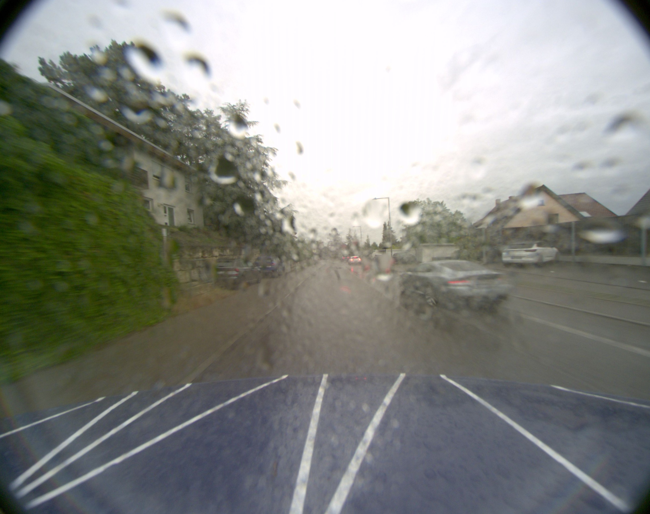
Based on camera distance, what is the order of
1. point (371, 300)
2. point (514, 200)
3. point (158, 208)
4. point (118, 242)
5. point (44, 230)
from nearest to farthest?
1. point (44, 230)
2. point (118, 242)
3. point (371, 300)
4. point (158, 208)
5. point (514, 200)

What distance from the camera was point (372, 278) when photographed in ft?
52.1

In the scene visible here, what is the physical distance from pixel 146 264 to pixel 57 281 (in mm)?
2372

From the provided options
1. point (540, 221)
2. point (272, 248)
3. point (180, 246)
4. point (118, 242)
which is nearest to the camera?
point (118, 242)

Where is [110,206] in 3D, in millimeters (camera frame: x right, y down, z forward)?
(-5187, -1285, 5500)

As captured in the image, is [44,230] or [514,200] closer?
[44,230]

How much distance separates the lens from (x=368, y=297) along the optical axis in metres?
8.98

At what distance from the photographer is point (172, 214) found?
18.2m

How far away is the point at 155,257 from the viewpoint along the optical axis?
6576 millimetres

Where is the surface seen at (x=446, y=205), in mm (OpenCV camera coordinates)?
(23795, -10734, 45230)

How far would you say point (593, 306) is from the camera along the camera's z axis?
5.97 m

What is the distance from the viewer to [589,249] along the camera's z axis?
1410 cm

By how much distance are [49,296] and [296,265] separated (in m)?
25.7

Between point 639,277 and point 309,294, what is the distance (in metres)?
14.1

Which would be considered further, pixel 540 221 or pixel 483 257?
pixel 540 221

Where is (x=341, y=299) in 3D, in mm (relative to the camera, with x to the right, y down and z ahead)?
(588, 1533, 8728)

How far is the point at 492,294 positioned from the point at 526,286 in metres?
0.67

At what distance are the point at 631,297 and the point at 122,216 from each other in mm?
14410

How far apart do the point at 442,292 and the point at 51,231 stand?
797 cm

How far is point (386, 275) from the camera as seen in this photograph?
1709 centimetres

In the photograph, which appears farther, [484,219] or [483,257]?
[484,219]

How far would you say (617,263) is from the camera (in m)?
12.7

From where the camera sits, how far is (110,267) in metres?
4.89
